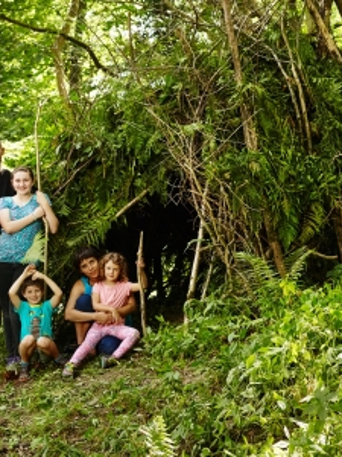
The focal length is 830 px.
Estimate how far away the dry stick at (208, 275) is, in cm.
641.8
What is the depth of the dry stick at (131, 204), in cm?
689.5
